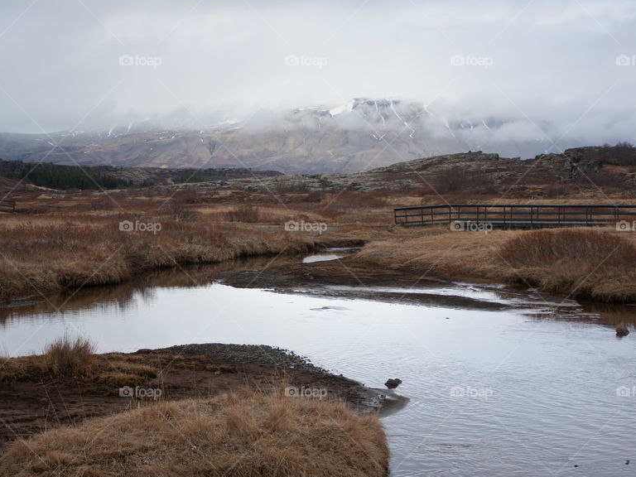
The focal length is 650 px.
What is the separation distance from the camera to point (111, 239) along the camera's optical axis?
111 ft

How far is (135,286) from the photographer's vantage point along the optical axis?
28042 mm

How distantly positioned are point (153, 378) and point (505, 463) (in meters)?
7.02

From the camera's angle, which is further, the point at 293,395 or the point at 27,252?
the point at 27,252

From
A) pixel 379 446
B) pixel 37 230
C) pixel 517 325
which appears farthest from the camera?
pixel 37 230

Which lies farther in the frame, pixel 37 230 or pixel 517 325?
pixel 37 230

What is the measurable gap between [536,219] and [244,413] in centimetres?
3599

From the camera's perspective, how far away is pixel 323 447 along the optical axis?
29.3 ft

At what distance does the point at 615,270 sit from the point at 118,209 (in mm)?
48294

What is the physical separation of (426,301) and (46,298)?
14.3m

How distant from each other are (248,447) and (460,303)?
54.8 feet

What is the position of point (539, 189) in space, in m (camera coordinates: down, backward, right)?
(-5.66, -76.54, 25.43)

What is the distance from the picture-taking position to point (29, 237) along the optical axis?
108 ft

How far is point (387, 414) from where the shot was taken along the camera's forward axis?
465 inches

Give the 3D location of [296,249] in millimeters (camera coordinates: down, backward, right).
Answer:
(739, -43162, -1403)

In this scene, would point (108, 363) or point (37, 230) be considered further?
point (37, 230)

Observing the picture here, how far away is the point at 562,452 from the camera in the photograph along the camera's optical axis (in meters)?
10.4

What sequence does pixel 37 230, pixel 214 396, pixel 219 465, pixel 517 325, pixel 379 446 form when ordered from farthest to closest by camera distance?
pixel 37 230, pixel 517 325, pixel 214 396, pixel 379 446, pixel 219 465

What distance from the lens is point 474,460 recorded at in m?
10.0

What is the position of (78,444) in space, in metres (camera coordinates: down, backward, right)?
(2.70, -8.44, -3.14)

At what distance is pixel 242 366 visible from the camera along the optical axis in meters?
14.5

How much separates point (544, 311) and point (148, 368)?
13931 millimetres

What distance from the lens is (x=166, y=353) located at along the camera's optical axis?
15.6 meters
